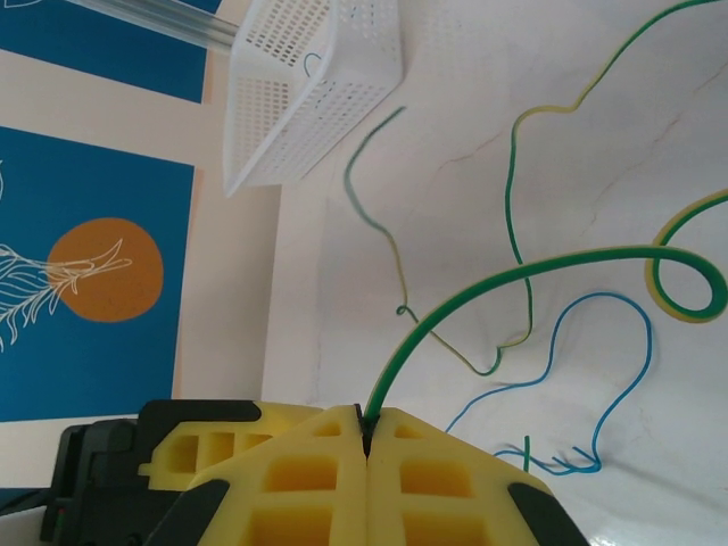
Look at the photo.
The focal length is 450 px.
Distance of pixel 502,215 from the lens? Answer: That's 33.0 centimetres.
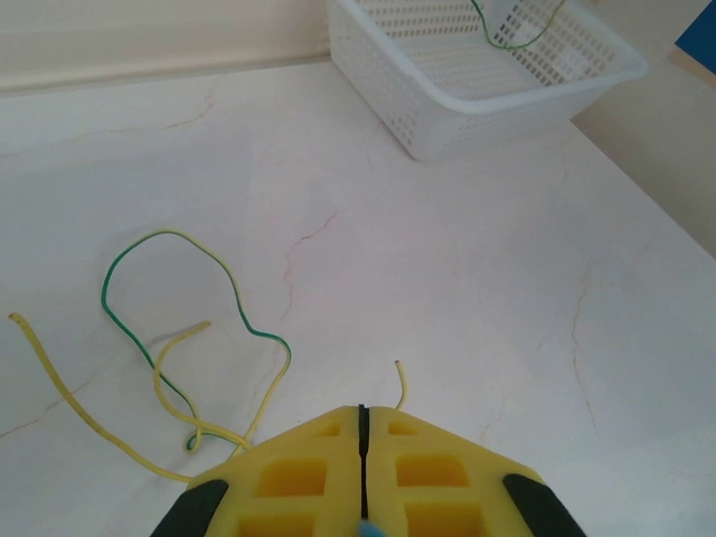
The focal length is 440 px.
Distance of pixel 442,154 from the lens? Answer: That's 46.5 centimetres.
